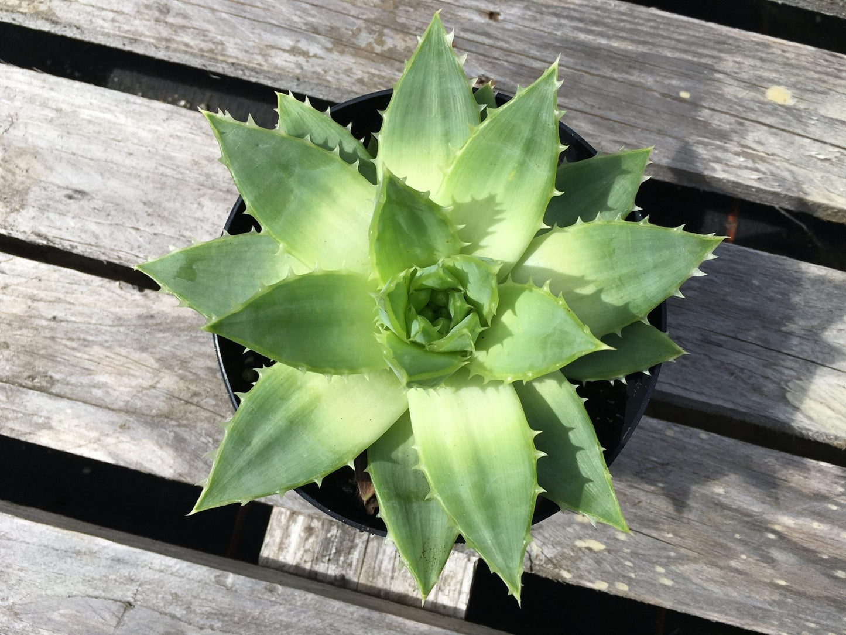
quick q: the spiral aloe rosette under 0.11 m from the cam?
no
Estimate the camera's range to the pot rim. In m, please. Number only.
0.319
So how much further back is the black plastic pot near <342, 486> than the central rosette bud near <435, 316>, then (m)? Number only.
0.068
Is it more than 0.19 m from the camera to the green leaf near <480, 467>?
yes
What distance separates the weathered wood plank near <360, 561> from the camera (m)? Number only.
0.358
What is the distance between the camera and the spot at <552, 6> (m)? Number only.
0.357
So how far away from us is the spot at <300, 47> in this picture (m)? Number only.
0.357
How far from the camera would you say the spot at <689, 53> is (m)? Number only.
0.357
